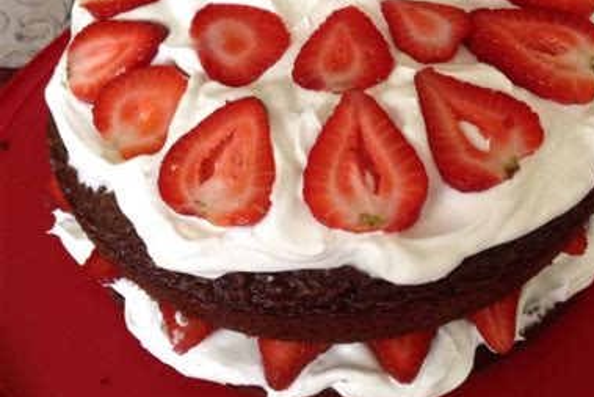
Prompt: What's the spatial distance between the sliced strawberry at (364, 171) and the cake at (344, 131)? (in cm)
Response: roughly 1.8cm

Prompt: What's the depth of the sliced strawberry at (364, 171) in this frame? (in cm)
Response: roughly 59.2cm

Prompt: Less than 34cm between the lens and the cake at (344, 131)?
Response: no

